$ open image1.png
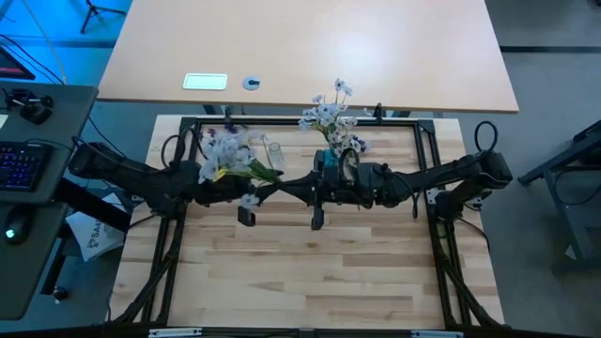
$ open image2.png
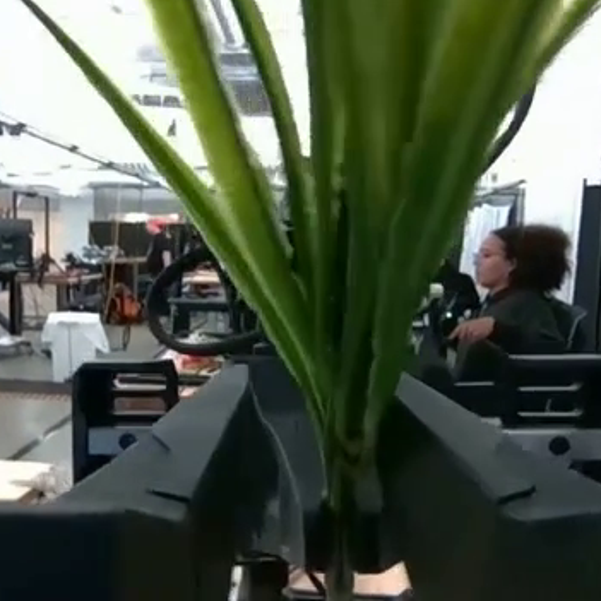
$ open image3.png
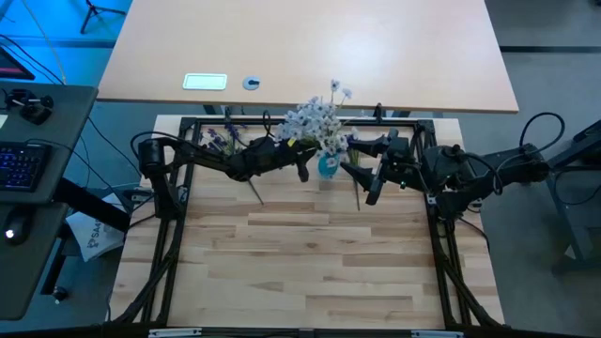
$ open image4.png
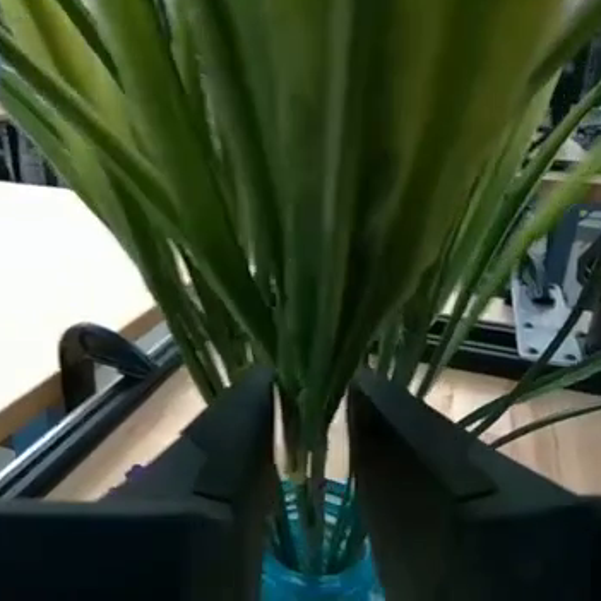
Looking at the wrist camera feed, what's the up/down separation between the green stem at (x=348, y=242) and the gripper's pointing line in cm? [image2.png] 3.4 cm up
